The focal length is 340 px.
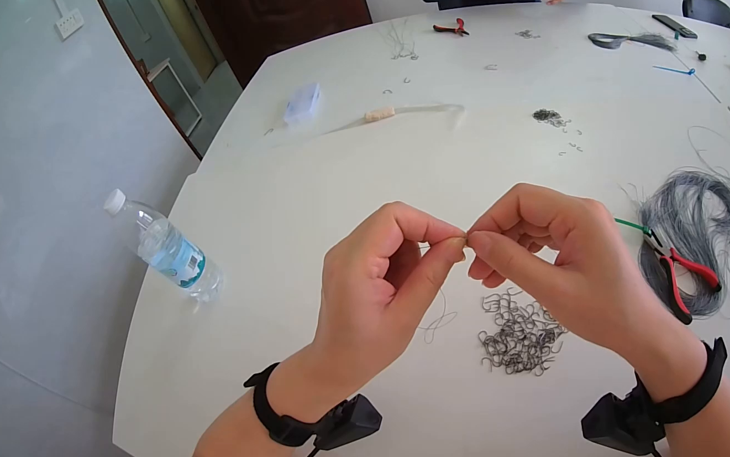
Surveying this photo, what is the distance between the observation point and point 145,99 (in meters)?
0.97

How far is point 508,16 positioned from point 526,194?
864mm

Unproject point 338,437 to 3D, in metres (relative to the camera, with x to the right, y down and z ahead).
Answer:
(-0.028, 0.175, 0.248)

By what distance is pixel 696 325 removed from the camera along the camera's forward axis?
0.690 ft

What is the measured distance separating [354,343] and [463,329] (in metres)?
0.18

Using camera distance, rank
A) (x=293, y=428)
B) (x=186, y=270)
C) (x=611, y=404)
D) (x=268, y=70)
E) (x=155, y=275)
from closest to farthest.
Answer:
(x=611, y=404)
(x=293, y=428)
(x=186, y=270)
(x=155, y=275)
(x=268, y=70)

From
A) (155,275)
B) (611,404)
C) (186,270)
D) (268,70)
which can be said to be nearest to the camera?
(611,404)

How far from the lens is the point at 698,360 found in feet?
0.37

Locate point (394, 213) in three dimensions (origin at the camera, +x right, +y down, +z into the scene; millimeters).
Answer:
(16, -8, 186)

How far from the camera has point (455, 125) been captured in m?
0.51

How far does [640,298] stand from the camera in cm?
12.8

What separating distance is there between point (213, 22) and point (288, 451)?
6.725 ft

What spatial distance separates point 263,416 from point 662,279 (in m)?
0.42

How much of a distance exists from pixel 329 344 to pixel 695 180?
51.2cm

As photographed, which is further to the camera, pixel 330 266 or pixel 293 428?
pixel 293 428

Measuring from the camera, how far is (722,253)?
238 mm

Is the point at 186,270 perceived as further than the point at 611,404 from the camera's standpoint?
Yes

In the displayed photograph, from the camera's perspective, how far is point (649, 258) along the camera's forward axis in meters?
0.28

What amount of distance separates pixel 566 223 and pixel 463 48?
0.67 meters

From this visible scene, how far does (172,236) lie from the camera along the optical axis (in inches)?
14.85

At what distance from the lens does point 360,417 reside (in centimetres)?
24.4

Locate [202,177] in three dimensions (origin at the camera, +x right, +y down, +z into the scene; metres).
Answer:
(-0.344, -0.107, 0.650)
